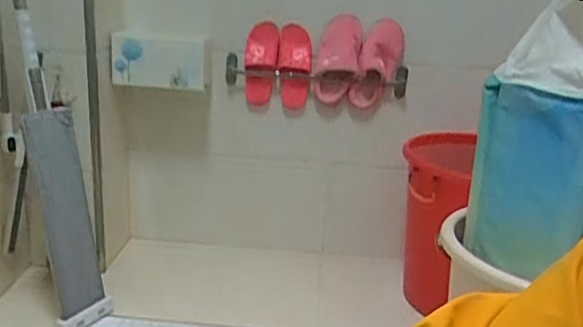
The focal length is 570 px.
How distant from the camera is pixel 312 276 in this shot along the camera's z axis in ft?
5.035

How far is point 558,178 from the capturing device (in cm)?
84.4

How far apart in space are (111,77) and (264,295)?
662 millimetres

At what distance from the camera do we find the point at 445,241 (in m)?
1.030

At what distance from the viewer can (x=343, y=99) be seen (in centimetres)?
145.9

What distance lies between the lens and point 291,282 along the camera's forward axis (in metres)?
1.497

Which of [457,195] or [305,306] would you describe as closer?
[457,195]

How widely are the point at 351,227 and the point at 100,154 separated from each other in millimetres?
698

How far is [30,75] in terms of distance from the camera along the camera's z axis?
1107 mm

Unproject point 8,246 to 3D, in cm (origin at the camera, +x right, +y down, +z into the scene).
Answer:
(-66.3, 19.4, 134.2)

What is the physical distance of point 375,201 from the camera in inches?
63.51

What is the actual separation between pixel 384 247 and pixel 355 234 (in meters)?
0.095

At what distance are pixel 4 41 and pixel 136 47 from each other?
26.6 cm

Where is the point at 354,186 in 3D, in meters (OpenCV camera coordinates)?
(0.169, 0.061, 1.542)

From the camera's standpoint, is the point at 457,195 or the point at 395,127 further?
the point at 395,127

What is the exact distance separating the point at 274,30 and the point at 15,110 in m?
0.601

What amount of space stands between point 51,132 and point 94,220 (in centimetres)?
27.4

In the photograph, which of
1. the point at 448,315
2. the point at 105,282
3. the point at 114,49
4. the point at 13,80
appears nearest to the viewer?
the point at 448,315

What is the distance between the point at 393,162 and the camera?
1.550m

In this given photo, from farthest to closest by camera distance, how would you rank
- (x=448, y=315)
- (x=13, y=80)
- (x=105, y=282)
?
(x=105, y=282)
(x=13, y=80)
(x=448, y=315)

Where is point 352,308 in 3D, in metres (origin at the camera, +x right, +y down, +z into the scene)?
(0.162, 0.386, 1.527)

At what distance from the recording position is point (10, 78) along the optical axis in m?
1.122
